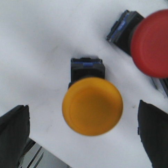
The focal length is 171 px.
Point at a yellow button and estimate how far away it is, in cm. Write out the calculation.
Location: (92, 105)
Endpoints: (62, 106), (123, 106)
Size in the image = 123 − 62 = 61 px
True size ≈ 3.8 cm
Distance = focal length × true size / size in the image = 171 × 3.8 / 61 = 10.7 cm
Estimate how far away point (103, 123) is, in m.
0.11
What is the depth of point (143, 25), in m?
0.10
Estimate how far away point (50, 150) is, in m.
0.20
